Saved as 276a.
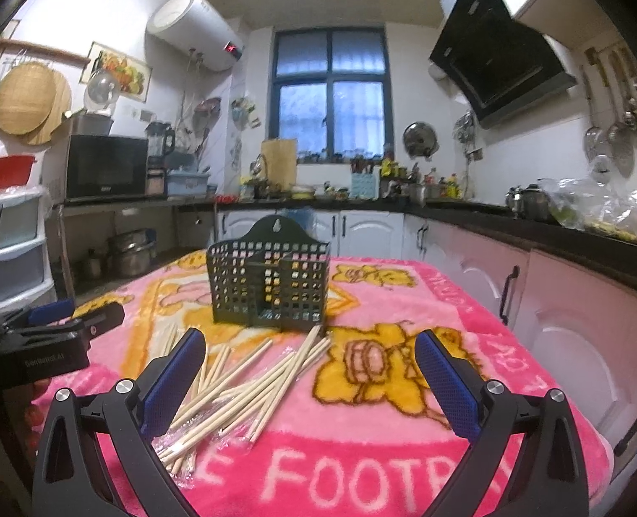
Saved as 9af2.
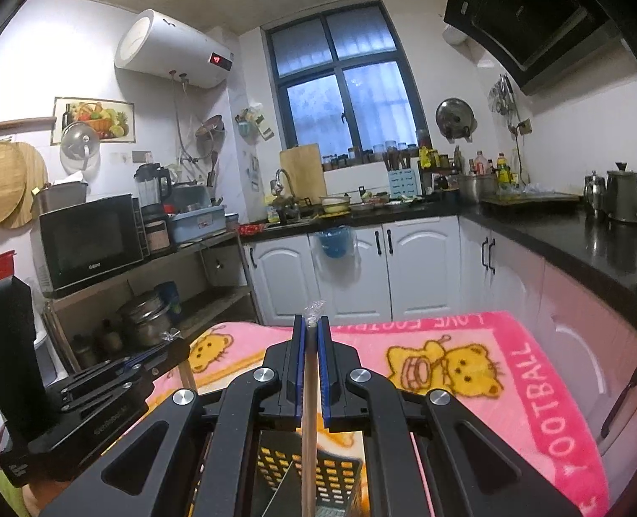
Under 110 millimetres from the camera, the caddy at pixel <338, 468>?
Nope.
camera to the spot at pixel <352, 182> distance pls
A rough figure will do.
1794 millimetres.
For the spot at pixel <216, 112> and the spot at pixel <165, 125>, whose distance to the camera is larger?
The spot at pixel <216, 112>.
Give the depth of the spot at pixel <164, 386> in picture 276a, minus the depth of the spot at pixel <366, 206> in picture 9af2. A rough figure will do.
-1437 millimetres.
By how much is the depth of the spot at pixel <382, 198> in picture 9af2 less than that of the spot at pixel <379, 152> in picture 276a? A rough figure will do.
525 millimetres.
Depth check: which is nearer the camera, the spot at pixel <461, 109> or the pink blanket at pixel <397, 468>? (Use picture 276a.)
The pink blanket at pixel <397, 468>.
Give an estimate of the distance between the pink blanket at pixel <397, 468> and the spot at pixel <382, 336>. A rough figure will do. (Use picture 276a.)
209 millimetres.
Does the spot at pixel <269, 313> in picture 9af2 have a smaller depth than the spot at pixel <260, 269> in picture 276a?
Nope.
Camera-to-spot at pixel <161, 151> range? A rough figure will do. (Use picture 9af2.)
1320 millimetres.
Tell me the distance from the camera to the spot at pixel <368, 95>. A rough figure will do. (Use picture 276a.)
2001 millimetres.
